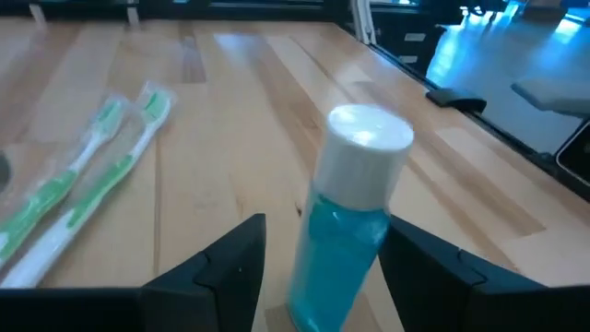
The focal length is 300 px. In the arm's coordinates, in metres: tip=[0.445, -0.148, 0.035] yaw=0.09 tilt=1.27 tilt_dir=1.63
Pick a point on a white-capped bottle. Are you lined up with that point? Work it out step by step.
White-capped bottle: pixel (350, 221)
Where the gripper would land if it went straight down: (324, 221)
Error right in the image ≈ 0.002 m
Error up in the image ≈ -0.021 m
Image right, in the arm's axes = (cos(yaw), sin(yaw)) = (cos(0.09), sin(0.09)) = (0.996, 0.090)
Image up, in the arm's axes = (-sin(yaw), cos(yaw)) = (-0.090, 0.996)
Move = error right × image right + error up × image up = 0.002 × (0.996, 0.090) + (-0.021) × (-0.090, 0.996) = (0.004, -0.021) m
New position = tip + move = (0.445, -0.148) + (0.004, -0.021) = (0.449, -0.169) m
Distance to move = √(0.004² + (-0.021)²) = 0.021 m
Lined up (within 0.02 m)? 0.021 ≥ 0.02, so no
